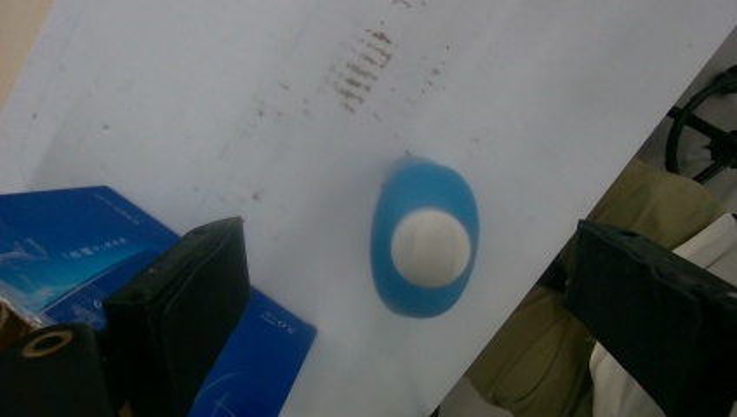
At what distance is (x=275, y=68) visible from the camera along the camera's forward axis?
33.3cm

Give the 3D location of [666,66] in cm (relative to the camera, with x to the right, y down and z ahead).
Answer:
(25.1, -12.0, 31.5)

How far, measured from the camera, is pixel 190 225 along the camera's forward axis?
356 millimetres

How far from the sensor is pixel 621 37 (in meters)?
0.314

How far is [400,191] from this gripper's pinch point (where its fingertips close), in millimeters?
67

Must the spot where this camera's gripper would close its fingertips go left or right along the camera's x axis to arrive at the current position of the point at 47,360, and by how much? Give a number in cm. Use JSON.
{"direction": "left", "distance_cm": 5.6}

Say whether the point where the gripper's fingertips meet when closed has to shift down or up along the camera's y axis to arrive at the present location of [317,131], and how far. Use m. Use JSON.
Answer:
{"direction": "up", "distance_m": 0.077}

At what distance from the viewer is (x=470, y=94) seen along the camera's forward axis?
1.071 feet

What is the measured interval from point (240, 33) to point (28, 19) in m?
0.201

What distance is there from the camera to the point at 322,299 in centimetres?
35.9

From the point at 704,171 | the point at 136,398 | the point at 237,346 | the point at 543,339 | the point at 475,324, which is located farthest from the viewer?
the point at 704,171

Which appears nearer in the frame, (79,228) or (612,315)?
(612,315)

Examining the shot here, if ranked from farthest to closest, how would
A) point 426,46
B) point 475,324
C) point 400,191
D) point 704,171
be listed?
point 704,171, point 475,324, point 426,46, point 400,191

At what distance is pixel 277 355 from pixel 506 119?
274mm

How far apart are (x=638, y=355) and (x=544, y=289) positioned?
0.479 meters

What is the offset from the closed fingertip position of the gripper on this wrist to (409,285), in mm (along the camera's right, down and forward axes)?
(8, 26, 51)

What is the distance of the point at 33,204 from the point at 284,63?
0.219 metres

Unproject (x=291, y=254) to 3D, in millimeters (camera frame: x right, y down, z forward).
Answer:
(-73, 43, 355)

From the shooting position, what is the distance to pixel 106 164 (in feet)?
1.160

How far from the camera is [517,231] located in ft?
1.120

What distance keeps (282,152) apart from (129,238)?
0.473 feet

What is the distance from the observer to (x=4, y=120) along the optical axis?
0.355 meters

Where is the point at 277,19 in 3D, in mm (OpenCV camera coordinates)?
(-80, -165, 327)

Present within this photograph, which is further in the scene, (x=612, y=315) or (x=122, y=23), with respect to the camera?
(x=122, y=23)

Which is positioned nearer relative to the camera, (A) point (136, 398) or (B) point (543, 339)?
(A) point (136, 398)

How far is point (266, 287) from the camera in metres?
0.360

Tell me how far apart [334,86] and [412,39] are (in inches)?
3.07
